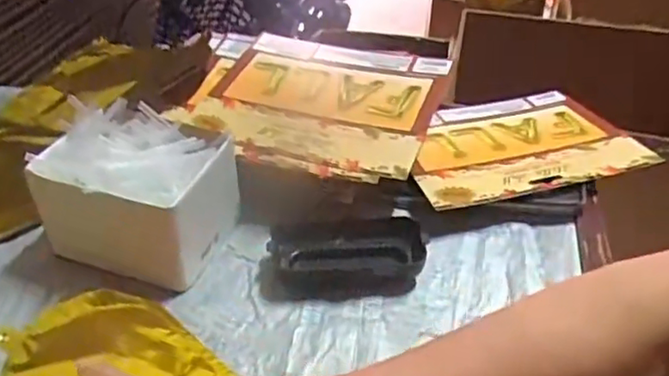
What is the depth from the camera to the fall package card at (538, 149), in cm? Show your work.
Opposite edges: (419, 187), (648, 147)
Physical size across the line of sight ≈ 20.4 cm
Size in the image = √((648 - 419)² + (187 - 147)²) = 232 px
Focal length ≈ 640 px
Depth = focal length × physical size / size in the image = 640 × 20.4 / 232 = 56.3 cm
